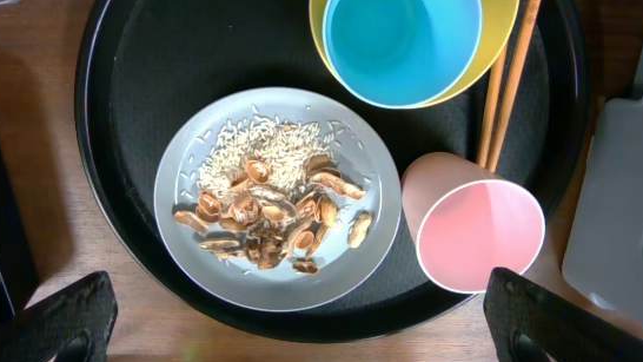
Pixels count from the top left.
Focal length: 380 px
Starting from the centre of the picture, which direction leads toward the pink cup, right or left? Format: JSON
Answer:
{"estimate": "right"}
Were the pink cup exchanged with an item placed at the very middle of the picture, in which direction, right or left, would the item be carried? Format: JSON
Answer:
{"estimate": "right"}
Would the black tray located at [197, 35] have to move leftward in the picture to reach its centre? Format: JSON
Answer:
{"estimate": "no"}
